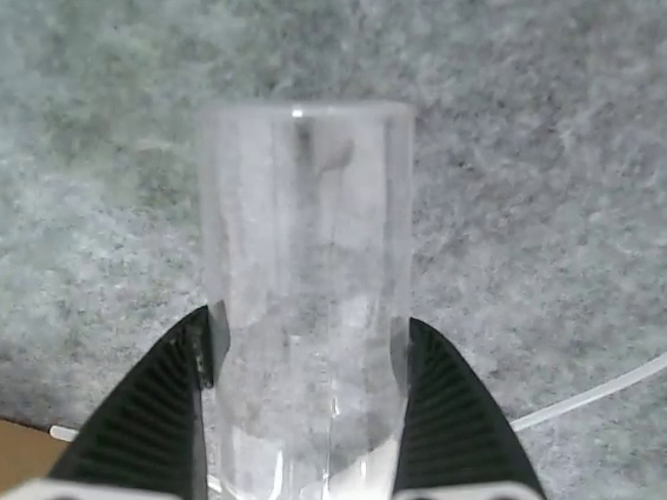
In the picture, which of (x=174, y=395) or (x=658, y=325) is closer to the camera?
(x=174, y=395)

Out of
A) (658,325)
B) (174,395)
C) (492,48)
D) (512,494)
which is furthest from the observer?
(658,325)

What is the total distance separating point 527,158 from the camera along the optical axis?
13.5 cm

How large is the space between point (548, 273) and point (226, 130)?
3.73 inches

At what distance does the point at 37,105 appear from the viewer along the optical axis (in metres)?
0.133

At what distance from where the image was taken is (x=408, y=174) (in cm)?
13.2

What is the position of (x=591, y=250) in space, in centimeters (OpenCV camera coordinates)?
(7.0, 0.0, 14.5)

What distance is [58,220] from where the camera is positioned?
144mm

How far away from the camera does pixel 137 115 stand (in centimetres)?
13.2

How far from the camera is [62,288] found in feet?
0.500

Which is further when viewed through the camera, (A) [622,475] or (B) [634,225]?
(A) [622,475]

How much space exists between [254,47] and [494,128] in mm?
62

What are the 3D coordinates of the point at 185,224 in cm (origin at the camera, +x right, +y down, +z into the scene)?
(-4.0, -0.7, 14.4)

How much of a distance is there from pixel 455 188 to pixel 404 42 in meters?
0.039

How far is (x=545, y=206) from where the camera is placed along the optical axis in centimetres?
14.0

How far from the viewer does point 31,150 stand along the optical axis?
0.449ft

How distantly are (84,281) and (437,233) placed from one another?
0.100 meters

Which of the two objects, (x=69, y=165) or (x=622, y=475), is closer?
(x=69, y=165)

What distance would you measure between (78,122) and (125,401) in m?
0.075

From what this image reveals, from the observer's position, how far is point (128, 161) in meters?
0.137

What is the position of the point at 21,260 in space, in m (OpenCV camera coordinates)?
(-0.087, 0.003, 0.149)

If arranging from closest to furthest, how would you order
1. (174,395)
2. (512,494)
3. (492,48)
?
(512,494)
(174,395)
(492,48)
